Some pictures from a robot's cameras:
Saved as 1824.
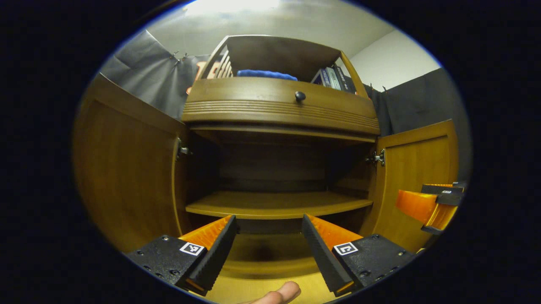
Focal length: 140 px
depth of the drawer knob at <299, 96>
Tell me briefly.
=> Maybe 0.268 m.
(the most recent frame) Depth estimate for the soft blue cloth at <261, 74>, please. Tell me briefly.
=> Roughly 0.310 m from the viewpoint.
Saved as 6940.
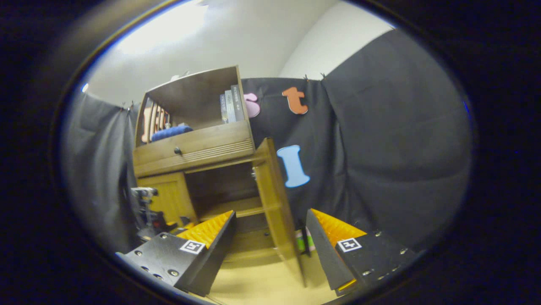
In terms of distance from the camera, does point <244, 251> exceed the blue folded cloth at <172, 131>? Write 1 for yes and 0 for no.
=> 1
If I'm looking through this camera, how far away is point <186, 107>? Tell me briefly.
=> 0.778 m, roughly.
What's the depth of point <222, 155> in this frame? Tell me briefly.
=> Around 0.434 m.
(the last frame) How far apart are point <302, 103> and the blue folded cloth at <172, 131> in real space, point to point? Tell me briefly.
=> 0.949 m or so.
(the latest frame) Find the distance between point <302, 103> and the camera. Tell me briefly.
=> Around 1.012 m.
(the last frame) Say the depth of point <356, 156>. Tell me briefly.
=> Its depth is about 0.864 m.
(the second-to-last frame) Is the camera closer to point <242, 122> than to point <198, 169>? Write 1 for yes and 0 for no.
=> 1
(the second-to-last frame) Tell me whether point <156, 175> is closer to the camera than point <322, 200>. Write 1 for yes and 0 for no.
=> 1
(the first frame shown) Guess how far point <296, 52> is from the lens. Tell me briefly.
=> It's 0.497 m away.
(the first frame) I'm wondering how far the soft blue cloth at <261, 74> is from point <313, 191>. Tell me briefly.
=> The distance is about 0.553 m.
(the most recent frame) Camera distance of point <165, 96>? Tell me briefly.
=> Its depth is about 0.567 m.
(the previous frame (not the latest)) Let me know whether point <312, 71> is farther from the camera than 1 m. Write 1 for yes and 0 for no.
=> 0
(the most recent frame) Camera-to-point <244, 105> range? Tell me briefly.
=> It's 0.523 m away.
